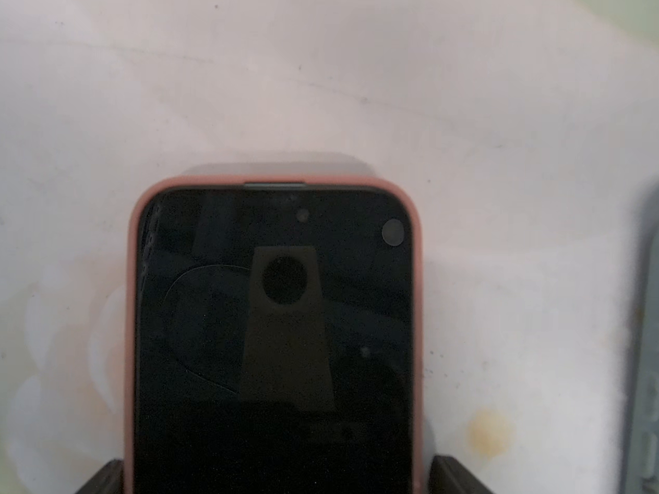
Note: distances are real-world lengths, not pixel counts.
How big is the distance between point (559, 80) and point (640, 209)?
4.0 cm

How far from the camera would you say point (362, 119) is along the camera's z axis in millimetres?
102

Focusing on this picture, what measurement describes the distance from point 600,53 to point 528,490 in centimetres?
11.5

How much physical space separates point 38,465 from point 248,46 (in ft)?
0.404

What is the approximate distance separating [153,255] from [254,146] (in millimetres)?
39

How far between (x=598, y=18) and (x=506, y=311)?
0.082 meters

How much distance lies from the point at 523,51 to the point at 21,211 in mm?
147

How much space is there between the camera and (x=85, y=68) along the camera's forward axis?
3.62 inches

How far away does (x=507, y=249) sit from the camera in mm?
105

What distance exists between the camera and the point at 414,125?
0.104m

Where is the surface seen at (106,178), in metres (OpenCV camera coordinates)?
(-0.063, -0.018, 0.091)

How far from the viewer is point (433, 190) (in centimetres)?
10.4

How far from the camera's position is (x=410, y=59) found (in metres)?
0.106

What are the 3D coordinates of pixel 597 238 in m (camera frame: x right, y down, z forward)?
(0.072, -0.002, 0.109)

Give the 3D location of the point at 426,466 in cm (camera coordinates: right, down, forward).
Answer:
(2.5, 5.6, 9.7)

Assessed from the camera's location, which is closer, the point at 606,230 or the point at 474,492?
the point at 474,492

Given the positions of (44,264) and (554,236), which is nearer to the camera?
(44,264)

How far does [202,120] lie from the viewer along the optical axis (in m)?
0.096

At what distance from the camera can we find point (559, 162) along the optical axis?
0.359 ft

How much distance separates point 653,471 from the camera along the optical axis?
0.098 m

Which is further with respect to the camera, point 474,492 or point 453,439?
point 453,439
